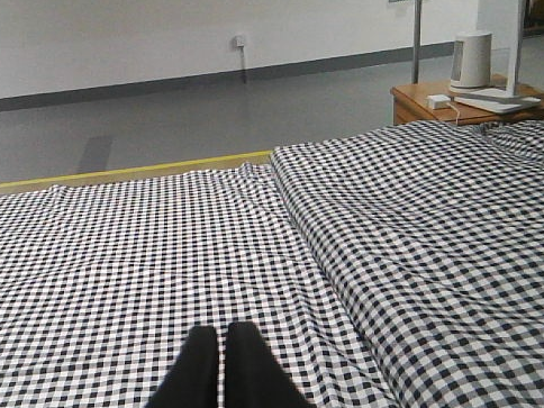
### Give an estimate of the overall length of the white cylinder at (x=473, y=45). Use m.
0.18 m

### Where along the depth axis is the white cylinder at (x=473, y=45), counting from the camera, in m?
1.80 m

